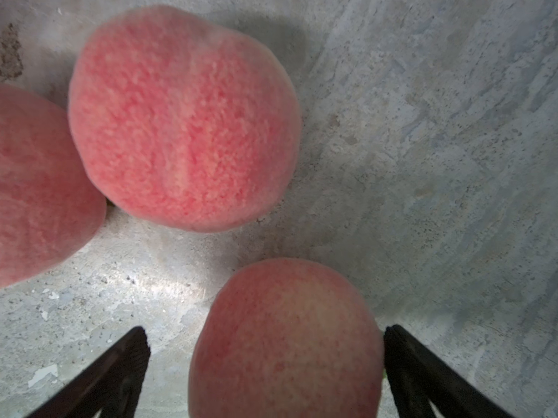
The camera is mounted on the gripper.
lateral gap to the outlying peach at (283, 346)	0.7 cm to the right
